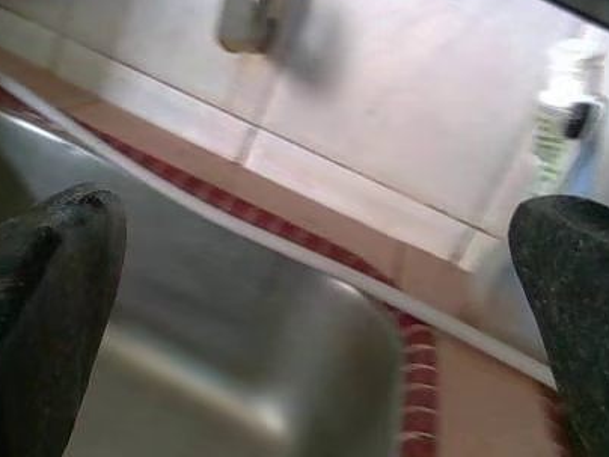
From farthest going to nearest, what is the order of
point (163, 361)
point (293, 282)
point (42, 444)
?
point (163, 361) → point (293, 282) → point (42, 444)

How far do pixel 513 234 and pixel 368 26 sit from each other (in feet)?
1.21

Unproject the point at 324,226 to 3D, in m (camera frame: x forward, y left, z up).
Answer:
(0.449, -0.015, 0.002)

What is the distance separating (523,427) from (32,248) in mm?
312

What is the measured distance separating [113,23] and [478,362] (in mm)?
370

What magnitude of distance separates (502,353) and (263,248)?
162 millimetres

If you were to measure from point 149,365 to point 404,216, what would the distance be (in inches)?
8.83

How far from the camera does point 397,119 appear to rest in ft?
1.50

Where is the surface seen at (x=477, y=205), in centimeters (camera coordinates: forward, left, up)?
(46.6, -13.1, 1.8)

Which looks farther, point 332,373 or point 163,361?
point 163,361

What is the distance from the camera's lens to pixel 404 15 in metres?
0.43

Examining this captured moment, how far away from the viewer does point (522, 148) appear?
0.45 m

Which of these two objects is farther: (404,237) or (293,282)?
(404,237)

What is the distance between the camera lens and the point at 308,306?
0.41 metres

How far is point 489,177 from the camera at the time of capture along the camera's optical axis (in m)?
0.46

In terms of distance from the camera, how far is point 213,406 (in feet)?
1.46

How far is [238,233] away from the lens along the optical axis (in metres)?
0.41

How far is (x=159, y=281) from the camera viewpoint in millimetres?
437

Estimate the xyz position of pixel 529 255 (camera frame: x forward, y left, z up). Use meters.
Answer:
(0.097, -0.035, -0.004)

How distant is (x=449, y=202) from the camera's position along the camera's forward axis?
469 mm

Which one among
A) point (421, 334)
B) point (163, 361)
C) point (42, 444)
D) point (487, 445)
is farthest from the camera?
point (163, 361)

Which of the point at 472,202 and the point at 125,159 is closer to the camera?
the point at 125,159
